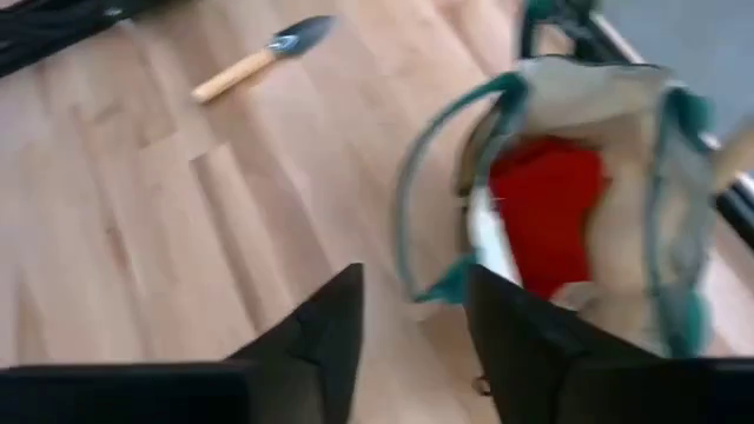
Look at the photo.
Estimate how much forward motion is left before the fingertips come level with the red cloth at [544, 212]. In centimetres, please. Roughly 16.5 cm
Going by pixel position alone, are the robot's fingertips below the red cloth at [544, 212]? Yes
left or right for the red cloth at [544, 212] Right
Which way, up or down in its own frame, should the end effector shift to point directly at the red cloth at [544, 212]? Down
